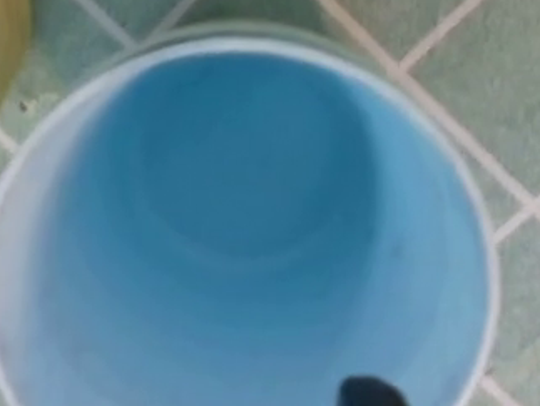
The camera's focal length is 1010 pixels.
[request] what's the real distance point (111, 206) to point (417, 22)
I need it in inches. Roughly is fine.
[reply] 3 inches
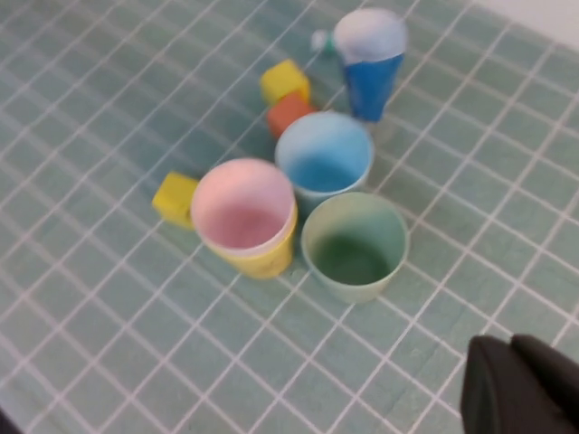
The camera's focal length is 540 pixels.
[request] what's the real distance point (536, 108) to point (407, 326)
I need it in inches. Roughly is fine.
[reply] 9 inches
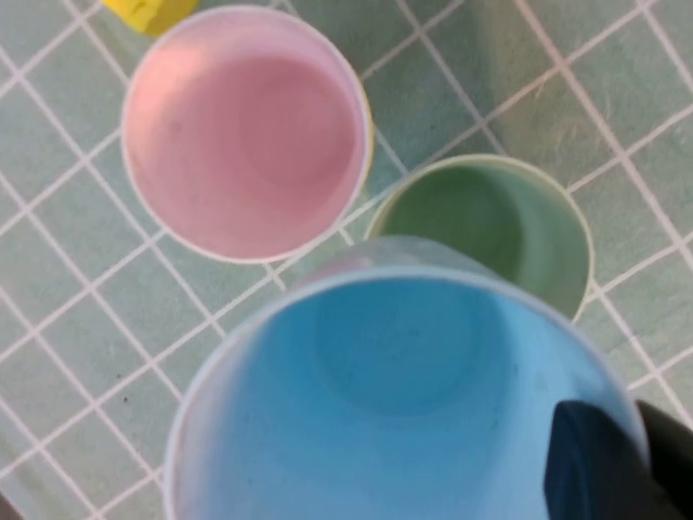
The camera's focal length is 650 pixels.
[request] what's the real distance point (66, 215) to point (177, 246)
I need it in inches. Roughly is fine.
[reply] 2 inches
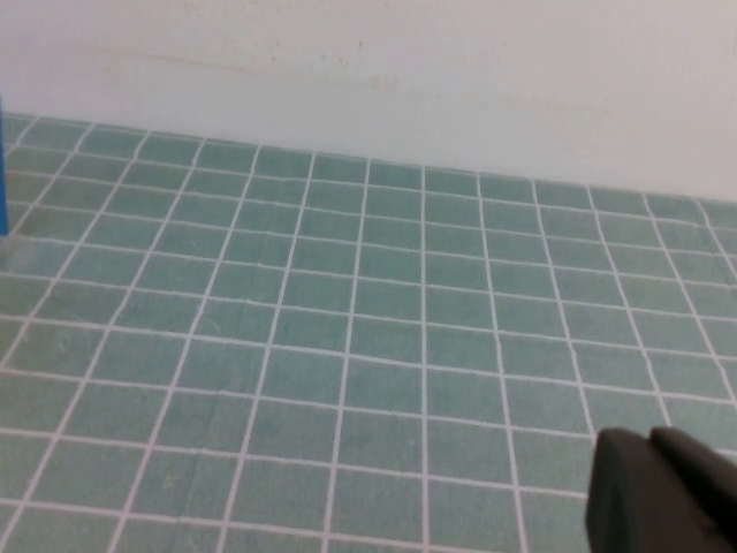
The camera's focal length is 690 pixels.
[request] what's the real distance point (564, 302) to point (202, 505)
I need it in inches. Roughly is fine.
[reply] 10 inches
